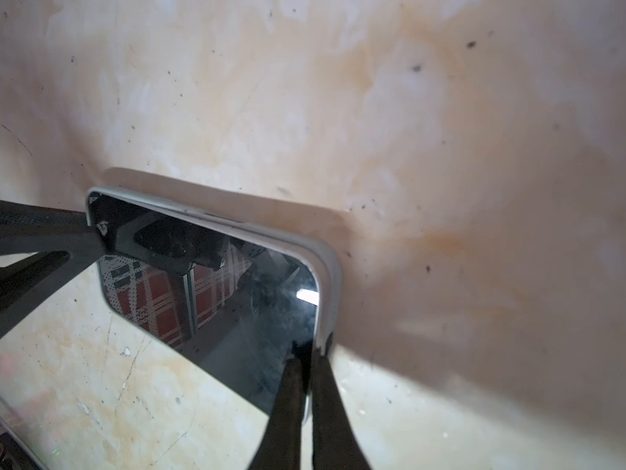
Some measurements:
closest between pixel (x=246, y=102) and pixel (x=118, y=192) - pixel (x=246, y=102)
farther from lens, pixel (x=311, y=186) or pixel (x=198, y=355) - pixel (x=198, y=355)
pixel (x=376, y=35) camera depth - 7.1 cm
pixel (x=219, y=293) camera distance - 11.3 cm
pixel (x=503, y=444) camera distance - 8.5 cm
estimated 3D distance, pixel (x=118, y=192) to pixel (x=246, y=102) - 8.3 cm
